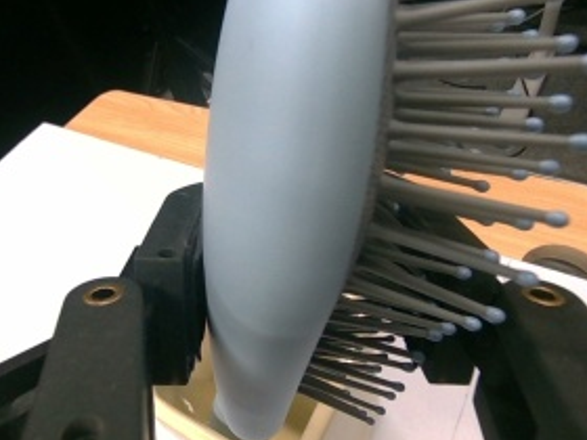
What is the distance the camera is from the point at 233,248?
6.1cm

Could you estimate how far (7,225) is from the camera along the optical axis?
0.420m

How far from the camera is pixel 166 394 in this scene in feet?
0.601

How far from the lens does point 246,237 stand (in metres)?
0.059

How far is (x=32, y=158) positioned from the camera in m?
0.485

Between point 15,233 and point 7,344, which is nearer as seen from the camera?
point 7,344

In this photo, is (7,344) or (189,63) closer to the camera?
(7,344)

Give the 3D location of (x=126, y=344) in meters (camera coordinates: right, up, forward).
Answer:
(-0.022, -0.016, 0.059)

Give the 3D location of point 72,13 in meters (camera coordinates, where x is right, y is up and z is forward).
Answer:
(-0.602, 0.563, 1.180)

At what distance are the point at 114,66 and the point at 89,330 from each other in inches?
57.99

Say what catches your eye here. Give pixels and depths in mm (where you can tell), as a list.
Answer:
- brush (288,168): 52 mm
- cup (292,434)

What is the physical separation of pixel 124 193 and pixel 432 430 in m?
0.319

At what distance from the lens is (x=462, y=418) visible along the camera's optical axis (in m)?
0.254

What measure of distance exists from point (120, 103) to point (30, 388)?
556mm

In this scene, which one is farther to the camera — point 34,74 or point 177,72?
point 177,72

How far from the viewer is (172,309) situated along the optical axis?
2.93 inches

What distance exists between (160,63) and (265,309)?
5.162 feet

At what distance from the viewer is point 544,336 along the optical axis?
64mm
